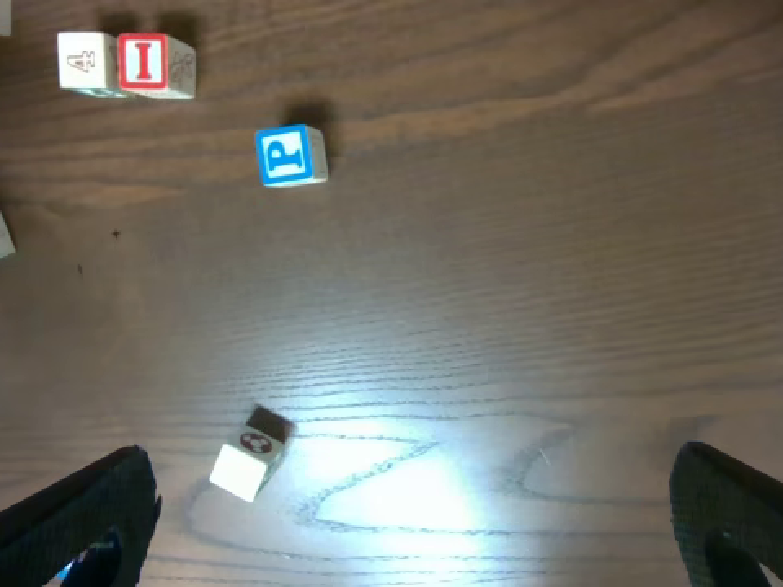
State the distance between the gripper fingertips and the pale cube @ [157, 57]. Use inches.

11.4 inches

